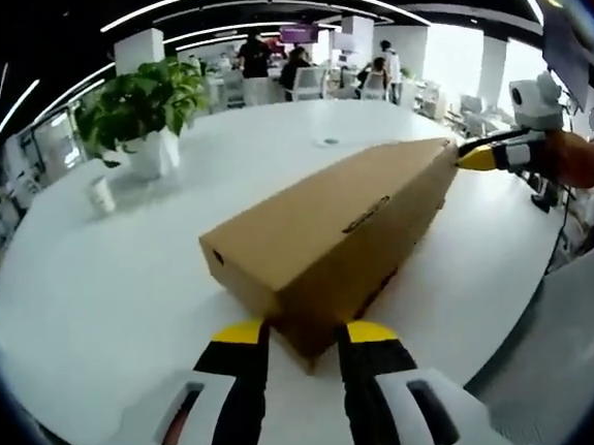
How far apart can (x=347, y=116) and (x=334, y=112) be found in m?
0.08

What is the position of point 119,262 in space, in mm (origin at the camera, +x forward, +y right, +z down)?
(287, -315, 69)

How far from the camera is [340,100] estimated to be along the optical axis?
1.05m

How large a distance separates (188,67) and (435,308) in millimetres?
704

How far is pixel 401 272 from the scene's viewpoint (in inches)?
10.59

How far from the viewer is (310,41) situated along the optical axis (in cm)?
254.3

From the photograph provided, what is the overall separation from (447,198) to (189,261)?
19.82 inches

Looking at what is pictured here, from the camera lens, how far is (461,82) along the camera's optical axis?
3121 millimetres

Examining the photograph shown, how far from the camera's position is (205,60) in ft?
14.19

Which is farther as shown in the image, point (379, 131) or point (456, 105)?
point (456, 105)

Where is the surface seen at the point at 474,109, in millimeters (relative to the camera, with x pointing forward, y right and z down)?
(2677, 3311, -2155)

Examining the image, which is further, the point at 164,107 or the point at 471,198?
the point at 471,198

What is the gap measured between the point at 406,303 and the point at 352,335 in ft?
0.62

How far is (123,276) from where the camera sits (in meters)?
0.27

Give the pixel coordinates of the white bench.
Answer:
[103,288]

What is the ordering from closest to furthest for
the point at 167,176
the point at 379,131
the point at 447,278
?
the point at 447,278 → the point at 167,176 → the point at 379,131

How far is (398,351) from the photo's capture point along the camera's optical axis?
71 mm

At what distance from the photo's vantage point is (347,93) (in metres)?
3.15

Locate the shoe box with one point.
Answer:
(330,236)
